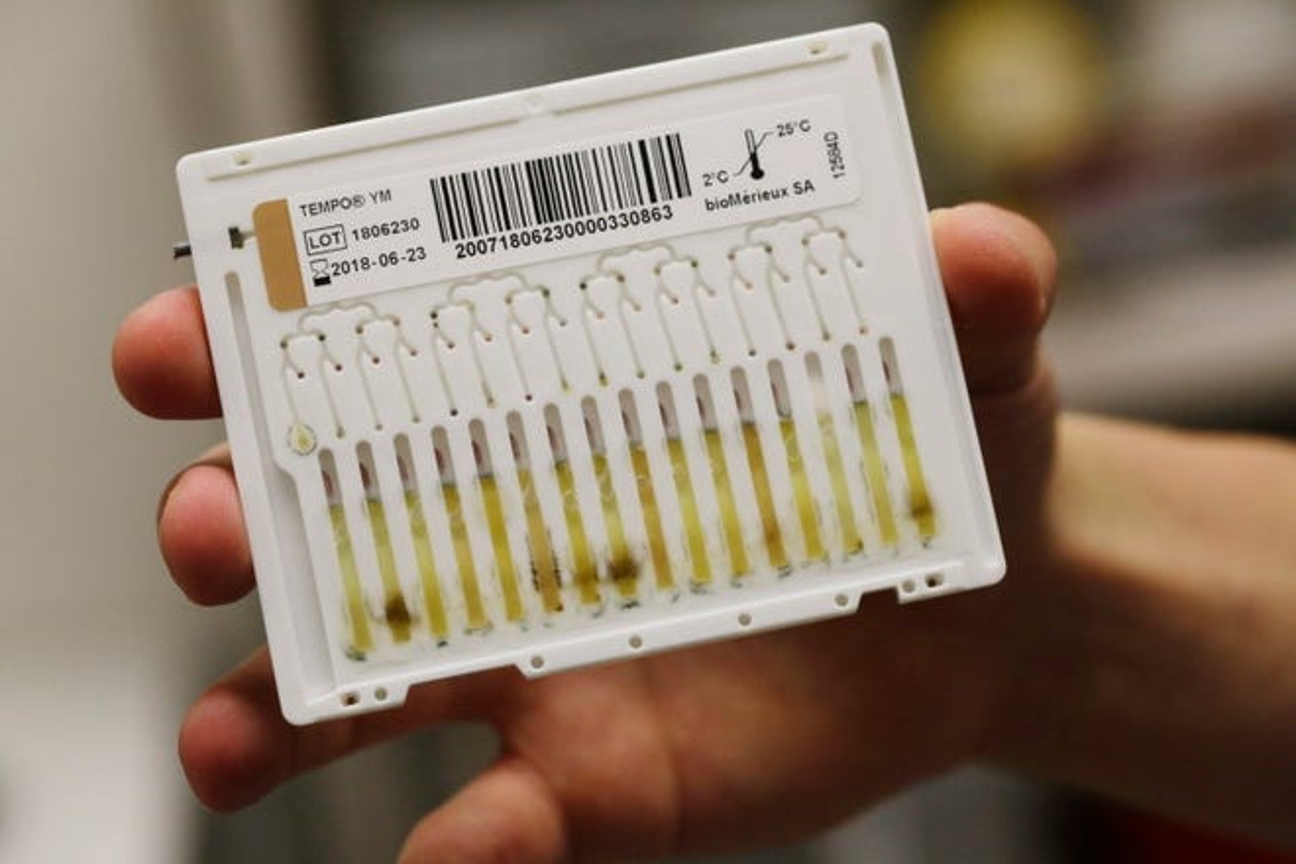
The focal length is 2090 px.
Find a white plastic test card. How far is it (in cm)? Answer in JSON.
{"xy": [586, 368], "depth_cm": 27.2}
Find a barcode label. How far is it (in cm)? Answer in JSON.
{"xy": [566, 197], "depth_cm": 27.4}
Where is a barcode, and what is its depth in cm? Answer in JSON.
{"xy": [560, 187], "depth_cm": 27.4}
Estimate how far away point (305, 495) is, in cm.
27.2
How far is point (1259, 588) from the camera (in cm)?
36.0
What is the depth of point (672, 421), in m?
0.274
